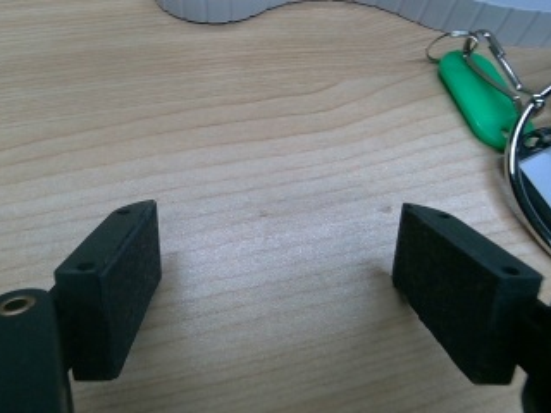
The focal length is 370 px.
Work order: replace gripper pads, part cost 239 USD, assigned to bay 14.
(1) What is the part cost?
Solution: 239 USD
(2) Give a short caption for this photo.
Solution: Open gripper above a wooden surface
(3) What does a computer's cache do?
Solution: It keeps frequently used data close at hand so it can be accessed faster.
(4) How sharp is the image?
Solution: Slightly soft and grainy
(5) Which one is more distant from the lens: the point at (420, 243) or the point at (334, 298)? Tell me briefly.
Solution: I'd go with the point at (334, 298).
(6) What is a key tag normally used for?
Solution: It labels keys so they can be told apart.
(7) Can you tell me whether the point at (417, 238) or the glossy green tag at pixel (477, 97) is closer to the camera? Tell me briefly.
Solution: The nearer one is the point at (417, 238).
(8) How far would I have to move to get from the point at (417, 238) to the glossy green tag at pixel (477, 97) in a straight line? Tell me briefly.
Solution: Close to 0.126 metres.
